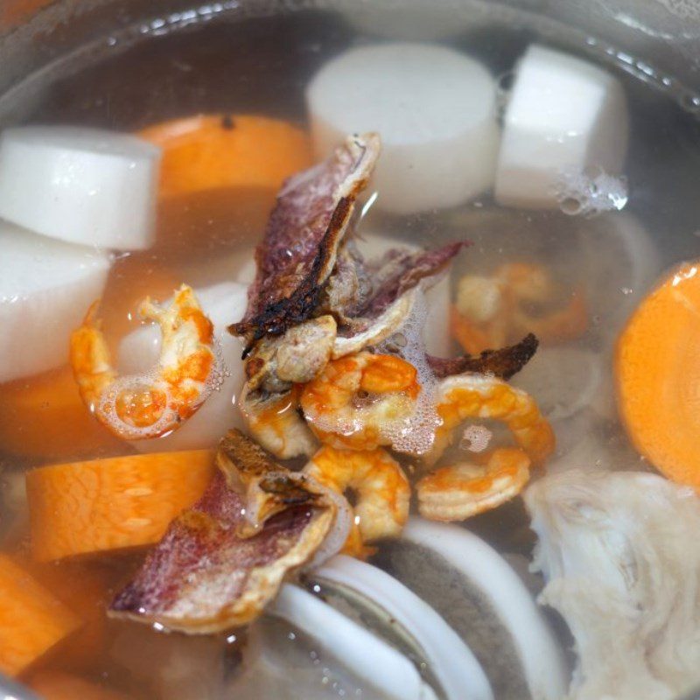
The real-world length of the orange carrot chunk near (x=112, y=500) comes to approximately 0.03 m.
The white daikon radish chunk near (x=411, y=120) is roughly 0.03 m across.
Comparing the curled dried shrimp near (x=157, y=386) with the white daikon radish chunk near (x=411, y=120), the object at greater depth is the white daikon radish chunk.
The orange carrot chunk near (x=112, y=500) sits 0.22 m from the camera.
